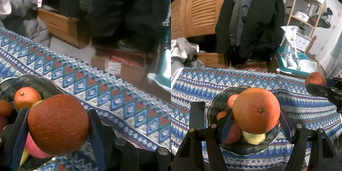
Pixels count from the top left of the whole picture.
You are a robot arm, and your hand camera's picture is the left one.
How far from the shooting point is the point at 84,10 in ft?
1.827

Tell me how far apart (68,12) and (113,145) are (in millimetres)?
619

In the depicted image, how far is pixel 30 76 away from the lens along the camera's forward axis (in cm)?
35.8

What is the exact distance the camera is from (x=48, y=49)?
43.4 centimetres

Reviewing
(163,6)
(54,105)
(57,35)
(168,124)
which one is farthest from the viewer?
(57,35)

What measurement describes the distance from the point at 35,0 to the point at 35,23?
0.154m

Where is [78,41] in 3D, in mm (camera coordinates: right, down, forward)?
(-38, -259, 873)

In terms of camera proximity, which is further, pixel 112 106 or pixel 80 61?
pixel 80 61

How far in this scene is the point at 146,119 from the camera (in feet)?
1.046

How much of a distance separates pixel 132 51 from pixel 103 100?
19.96 inches

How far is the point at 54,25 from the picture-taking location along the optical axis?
2.902ft

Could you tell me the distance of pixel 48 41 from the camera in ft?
3.153

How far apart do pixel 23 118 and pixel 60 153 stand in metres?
0.036

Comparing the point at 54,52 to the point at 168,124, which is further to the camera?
the point at 54,52

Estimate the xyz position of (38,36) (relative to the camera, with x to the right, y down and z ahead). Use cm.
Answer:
(-29.8, -31.9, 90.1)

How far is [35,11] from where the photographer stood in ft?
2.832

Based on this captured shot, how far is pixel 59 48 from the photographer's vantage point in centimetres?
95.8

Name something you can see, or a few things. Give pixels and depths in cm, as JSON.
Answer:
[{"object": "plate", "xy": [5, 83], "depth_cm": 35.7}]
